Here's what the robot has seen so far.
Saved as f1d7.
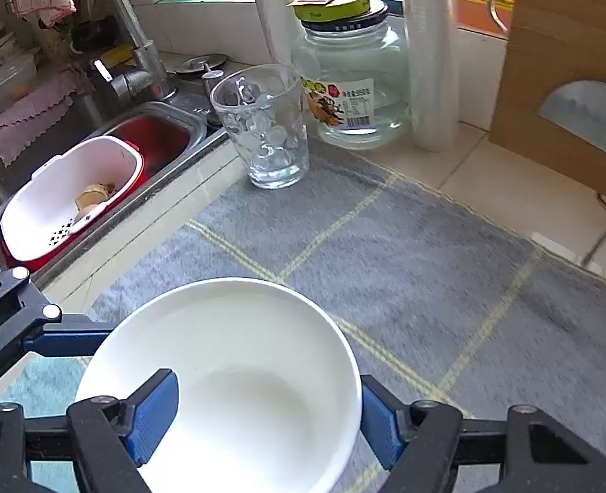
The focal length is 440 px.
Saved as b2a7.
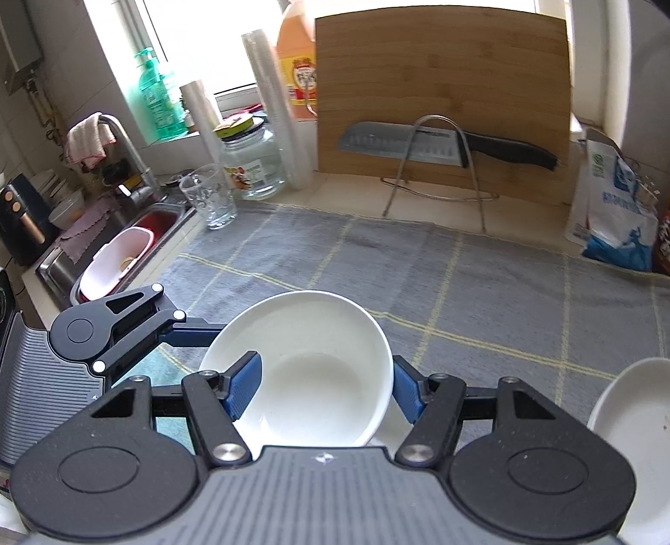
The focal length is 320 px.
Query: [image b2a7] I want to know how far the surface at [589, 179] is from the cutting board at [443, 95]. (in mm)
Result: 223
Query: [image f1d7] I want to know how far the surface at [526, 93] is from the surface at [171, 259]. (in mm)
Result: 325
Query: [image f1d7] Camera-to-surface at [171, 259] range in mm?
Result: 380
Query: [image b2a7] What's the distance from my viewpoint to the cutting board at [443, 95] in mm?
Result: 344
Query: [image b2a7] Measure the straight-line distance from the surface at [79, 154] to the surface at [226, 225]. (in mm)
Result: 489
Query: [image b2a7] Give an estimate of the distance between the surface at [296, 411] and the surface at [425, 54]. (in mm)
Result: 419
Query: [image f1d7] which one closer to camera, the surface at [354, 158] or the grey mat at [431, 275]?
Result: grey mat at [431, 275]
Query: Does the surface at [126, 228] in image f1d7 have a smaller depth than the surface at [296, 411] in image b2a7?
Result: No.
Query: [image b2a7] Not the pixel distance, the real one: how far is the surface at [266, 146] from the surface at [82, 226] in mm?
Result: 822
